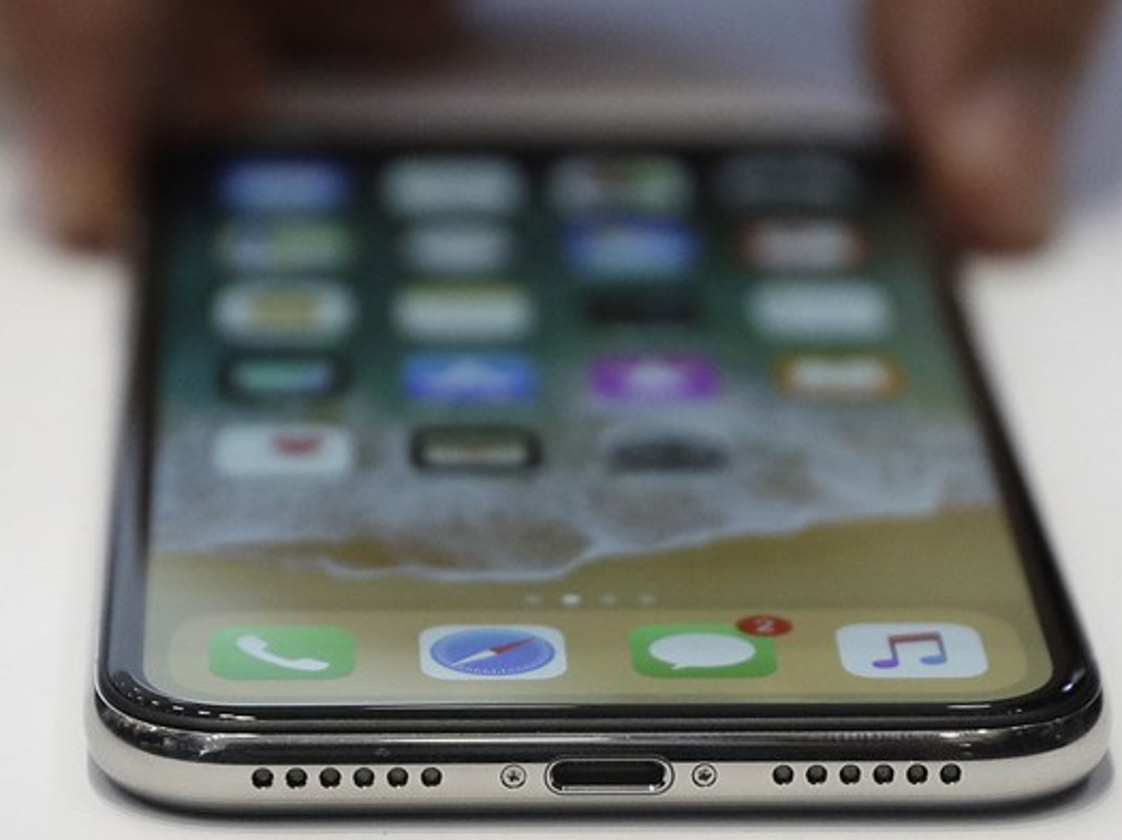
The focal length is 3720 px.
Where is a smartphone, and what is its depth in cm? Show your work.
Position in the image: (567, 488)
Opposite edges: (131, 437), (1046, 548)
Apparent size = √((1046 - 131)² + (548 - 437)²) = 922 px
Real size ≈ 7.1 cm
Depth = focal length × real size / apparent size = 3720 × 7.1 / 922 = 28.6 cm
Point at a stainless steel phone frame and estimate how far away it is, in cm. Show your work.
Position in the image: (541, 738)
Opposite edges: (97, 678), (1105, 729)
Apparent size = √((1105 - 97)² + (729 - 678)²) = 1009 px
Real size ≈ 7.1 cm
Depth = focal length × real size / apparent size = 3720 × 7.1 / 1009 = 26.2 cm
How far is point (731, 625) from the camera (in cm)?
27.2
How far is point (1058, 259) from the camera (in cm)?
33.2
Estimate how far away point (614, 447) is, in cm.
29.5
